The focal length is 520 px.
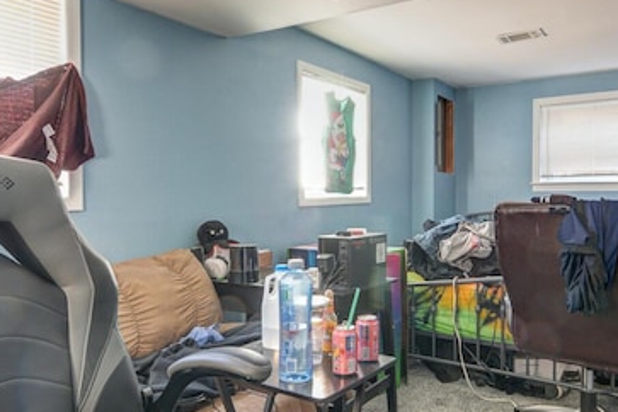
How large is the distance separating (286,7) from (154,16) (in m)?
0.72

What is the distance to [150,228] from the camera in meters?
2.78

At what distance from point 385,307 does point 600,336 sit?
1.26 metres

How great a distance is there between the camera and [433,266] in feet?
12.0

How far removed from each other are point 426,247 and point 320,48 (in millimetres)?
1699

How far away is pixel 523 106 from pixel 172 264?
4.09m

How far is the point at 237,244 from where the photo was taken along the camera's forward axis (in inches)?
117

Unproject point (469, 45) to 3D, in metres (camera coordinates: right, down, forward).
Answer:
(1.28, -1.28, 4.02)

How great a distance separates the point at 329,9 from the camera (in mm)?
2621

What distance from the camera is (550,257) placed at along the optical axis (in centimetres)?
210

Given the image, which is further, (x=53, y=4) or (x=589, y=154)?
(x=589, y=154)

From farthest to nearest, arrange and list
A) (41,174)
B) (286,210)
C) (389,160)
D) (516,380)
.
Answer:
(389,160) → (286,210) → (516,380) → (41,174)

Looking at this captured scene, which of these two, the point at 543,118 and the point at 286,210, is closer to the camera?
the point at 286,210

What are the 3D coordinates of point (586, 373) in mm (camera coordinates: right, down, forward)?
(1292, 778, 2318)

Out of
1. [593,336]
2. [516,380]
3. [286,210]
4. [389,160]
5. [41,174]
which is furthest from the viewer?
[389,160]

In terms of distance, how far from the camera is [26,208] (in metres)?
1.20

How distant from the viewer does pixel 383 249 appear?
3.13 meters

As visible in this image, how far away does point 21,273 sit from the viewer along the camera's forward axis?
1.23 m

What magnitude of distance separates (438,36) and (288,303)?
3.01m

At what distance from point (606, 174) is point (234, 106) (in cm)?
370

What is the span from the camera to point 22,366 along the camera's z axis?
3.92 ft

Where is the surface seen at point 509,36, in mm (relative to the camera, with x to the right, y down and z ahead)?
(1519, -1274, 3788)

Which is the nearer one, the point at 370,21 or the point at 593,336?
the point at 593,336
